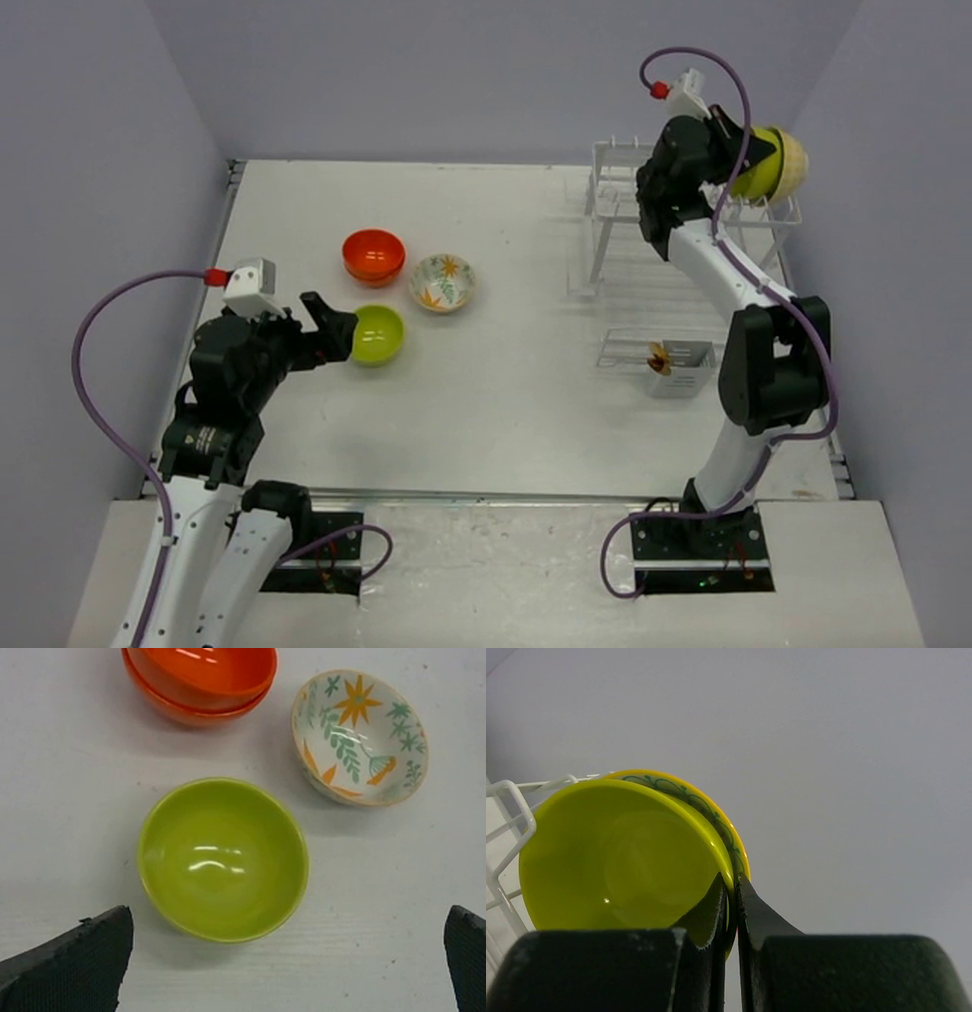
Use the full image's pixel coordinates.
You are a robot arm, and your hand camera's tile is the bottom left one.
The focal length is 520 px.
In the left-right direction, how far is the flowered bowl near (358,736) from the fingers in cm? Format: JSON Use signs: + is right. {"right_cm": 5.3}
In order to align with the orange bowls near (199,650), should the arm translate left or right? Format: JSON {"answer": "left"}
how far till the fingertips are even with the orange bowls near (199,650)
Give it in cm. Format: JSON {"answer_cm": 31.0}
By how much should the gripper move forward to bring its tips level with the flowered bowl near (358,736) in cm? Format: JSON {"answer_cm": 30.4}
